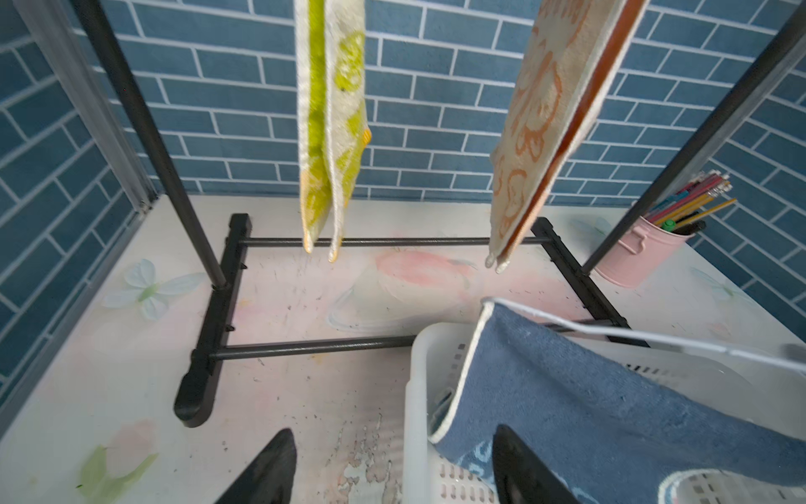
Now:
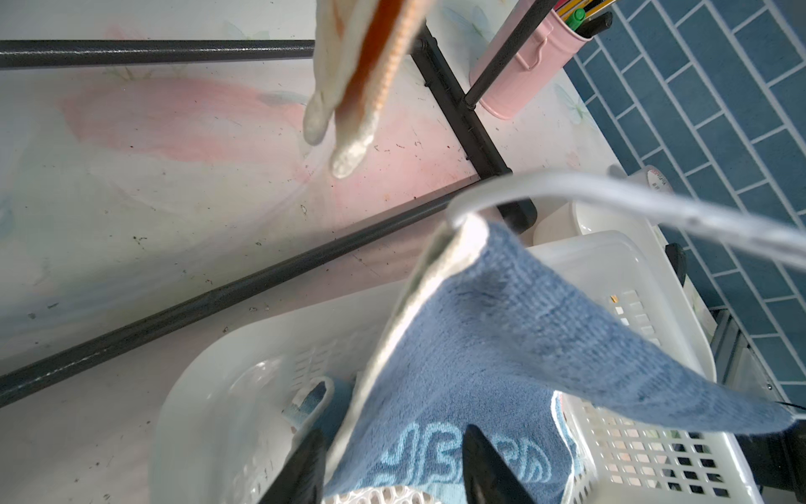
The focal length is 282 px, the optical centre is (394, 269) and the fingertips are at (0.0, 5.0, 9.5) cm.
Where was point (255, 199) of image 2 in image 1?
[439, 303]
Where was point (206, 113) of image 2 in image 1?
[424, 265]
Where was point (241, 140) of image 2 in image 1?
[437, 277]
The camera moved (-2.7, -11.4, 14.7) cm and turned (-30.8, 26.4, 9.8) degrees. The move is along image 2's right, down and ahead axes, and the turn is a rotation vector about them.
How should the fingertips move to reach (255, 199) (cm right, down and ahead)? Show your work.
Match in image 1: (439, 303)
Lens distortion: small, but non-square pixels can throw off triangulation
Depth by eye ≈ 21.6 cm
Right of the camera ≈ -10.6 cm
Down from the camera ≈ -5.0 cm
From the fingertips = (right, down, depth) − fingertips = (-10.6, -5.0, 21.6) − (0.0, 5.0, 9.5) = (-10.6, -10.0, 12.1) cm
Would closing now pinch that exact spot? no
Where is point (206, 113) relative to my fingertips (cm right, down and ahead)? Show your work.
Match in image 1: (424, 265)
Lens distortion: small
Corrected for the turn = (424, 265) rotated by (30.8, -26.4, -9.8) degrees = (262, 93)
Shift in x = 262 − 206 = 56 px
Pixels from centre = 262 − 394 = -132 px
Depth = (focal length × move right − pixels from centre × move ahead) / shift = (282 × (-2.7) − (-132) × 14.7) / 56 = (-761.4 − (-1940.4)) / 56 = 1179 / 56 = 21.1 cm
Right of the camera ≈ -14.0 cm
Down from the camera ≈ -10.9 cm
From the fingertips = (right, down, depth) − fingertips = (-14.0, -10.9, 21.1) − (0.0, 5.0, 9.5) = (-14.0, -15.9, 11.6) cm
Would closing now pinch that exact spot? no
